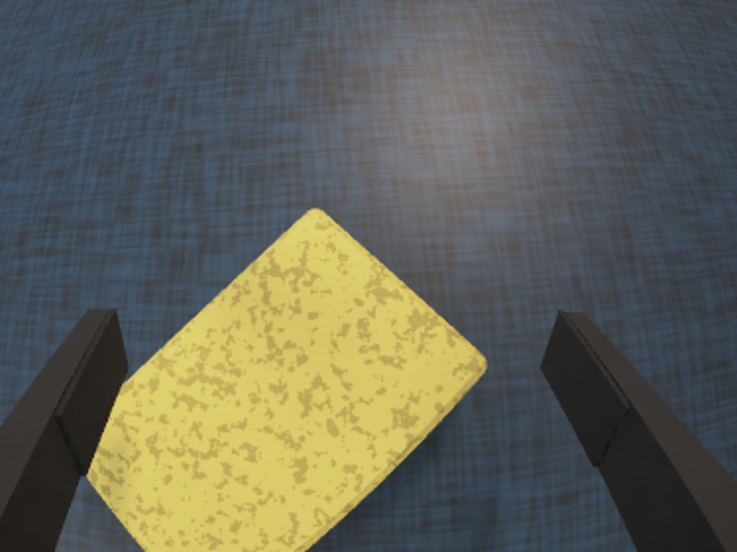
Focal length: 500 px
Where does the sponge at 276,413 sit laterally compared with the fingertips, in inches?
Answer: left by 0.6 inches
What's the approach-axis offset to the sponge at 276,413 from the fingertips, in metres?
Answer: 0.006 metres
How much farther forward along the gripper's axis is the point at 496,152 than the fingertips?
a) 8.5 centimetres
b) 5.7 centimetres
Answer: a
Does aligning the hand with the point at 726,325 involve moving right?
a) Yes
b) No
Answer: a
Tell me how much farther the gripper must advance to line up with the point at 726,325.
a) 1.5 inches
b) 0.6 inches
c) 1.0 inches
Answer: c
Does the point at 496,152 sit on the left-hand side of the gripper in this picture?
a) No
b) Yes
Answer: a
